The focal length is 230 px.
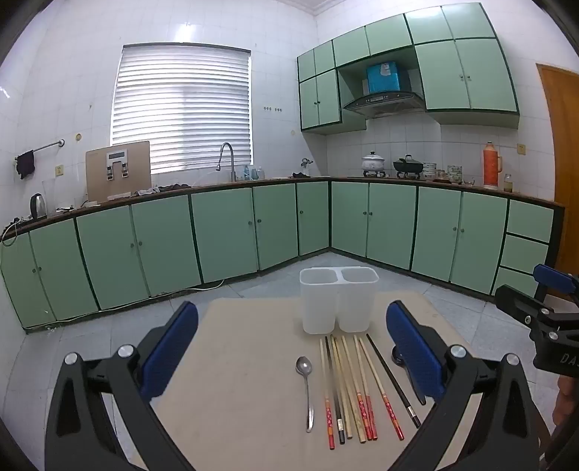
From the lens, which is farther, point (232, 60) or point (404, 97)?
point (232, 60)

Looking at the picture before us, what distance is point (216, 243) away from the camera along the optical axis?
1639 millimetres

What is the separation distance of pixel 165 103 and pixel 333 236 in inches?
84.12

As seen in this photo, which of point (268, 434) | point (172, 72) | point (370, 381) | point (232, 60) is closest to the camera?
point (268, 434)

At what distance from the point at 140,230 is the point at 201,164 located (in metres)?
0.946

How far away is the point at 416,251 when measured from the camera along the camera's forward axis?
5.284 ft

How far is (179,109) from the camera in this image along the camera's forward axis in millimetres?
1725

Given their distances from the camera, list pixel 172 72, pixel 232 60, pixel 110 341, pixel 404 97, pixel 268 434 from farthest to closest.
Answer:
1. pixel 232 60
2. pixel 172 72
3. pixel 404 97
4. pixel 110 341
5. pixel 268 434

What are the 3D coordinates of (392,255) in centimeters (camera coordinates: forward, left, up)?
(180.7, -87.8, -16.5)

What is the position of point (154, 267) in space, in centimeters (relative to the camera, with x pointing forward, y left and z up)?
(138.9, 94.1, -21.8)

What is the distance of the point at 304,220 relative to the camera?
2139 millimetres

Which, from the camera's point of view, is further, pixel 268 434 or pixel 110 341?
pixel 110 341

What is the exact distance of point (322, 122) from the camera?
2268 mm

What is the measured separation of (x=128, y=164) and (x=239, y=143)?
116.1 cm

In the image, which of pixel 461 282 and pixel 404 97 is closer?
pixel 461 282

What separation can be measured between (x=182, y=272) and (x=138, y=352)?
1637 mm

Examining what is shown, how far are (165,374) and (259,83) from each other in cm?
272.0

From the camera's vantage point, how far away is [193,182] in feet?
6.456

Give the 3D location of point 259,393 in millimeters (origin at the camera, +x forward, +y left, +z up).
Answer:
(290, 47, -243)

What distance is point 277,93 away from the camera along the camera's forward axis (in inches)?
90.31

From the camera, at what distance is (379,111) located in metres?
1.957

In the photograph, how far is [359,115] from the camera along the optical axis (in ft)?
7.167

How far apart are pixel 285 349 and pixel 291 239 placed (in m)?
1.683
